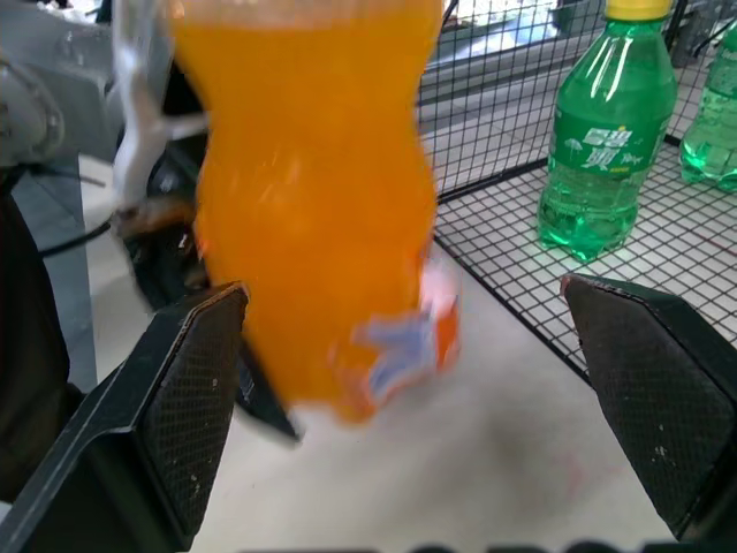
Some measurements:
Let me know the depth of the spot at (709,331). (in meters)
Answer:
0.068
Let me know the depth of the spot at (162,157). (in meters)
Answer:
0.145
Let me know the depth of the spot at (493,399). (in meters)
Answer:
0.227
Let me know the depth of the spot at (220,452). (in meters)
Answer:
0.082
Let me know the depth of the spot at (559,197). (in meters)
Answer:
0.284
